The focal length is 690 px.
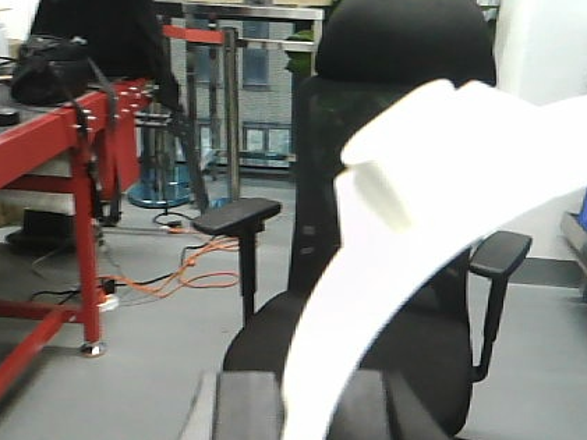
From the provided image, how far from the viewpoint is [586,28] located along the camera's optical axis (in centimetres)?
241.7

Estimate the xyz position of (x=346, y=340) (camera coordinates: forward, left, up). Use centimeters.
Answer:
(8.6, -0.7, -1.5)

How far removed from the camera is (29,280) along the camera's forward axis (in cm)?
271.6

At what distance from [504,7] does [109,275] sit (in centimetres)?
184.5

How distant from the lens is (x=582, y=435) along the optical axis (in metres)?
1.86

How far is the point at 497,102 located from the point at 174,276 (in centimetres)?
275.1

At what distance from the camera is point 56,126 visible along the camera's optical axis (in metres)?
1.80

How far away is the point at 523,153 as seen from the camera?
0.272 feet

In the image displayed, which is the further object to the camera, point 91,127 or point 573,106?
point 91,127

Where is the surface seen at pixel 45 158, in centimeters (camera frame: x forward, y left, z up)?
(174.1, 62.0, 15.5)

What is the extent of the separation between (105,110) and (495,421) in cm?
146.1

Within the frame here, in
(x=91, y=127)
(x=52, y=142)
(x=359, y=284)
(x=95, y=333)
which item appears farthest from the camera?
(x=95, y=333)

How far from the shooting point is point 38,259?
2924 millimetres

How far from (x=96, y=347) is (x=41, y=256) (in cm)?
87.6

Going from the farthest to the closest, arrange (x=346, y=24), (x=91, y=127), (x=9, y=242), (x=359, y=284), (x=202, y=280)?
(x=9, y=242), (x=202, y=280), (x=91, y=127), (x=346, y=24), (x=359, y=284)

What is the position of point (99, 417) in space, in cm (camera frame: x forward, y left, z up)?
(191.7, 53.7, -54.8)

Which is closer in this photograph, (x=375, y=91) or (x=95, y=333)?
(x=375, y=91)

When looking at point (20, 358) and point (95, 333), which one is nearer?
point (20, 358)

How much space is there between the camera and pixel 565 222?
2.48m

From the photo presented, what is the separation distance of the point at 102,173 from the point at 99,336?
0.54 m

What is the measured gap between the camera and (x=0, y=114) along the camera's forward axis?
1.67 metres

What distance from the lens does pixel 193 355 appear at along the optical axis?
2225 mm

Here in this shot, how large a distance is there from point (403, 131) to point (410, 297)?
1.63 meters
